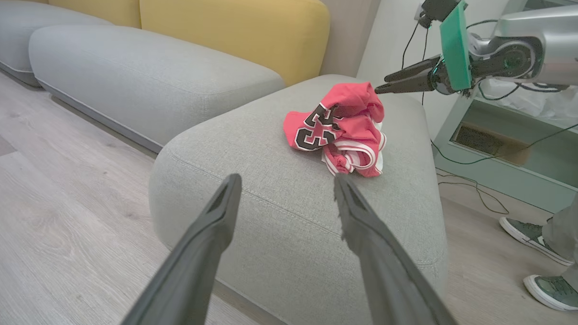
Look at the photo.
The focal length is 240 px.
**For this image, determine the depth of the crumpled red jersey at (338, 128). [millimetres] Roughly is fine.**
Its depth is about 395 millimetres.

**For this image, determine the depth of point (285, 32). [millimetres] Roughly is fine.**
Its depth is about 1064 millimetres.

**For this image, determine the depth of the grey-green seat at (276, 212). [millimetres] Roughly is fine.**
Its depth is about 365 millimetres.

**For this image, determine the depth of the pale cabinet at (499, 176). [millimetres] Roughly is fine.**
Its depth is about 1197 millimetres.

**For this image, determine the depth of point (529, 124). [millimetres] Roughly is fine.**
Its depth is about 1097 millimetres.

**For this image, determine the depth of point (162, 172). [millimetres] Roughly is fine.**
Its depth is about 445 millimetres.

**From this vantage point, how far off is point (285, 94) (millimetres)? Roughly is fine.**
755 millimetres, roughly.

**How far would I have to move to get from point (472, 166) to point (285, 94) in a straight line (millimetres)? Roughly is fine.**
About 1145 millimetres, straight-line.

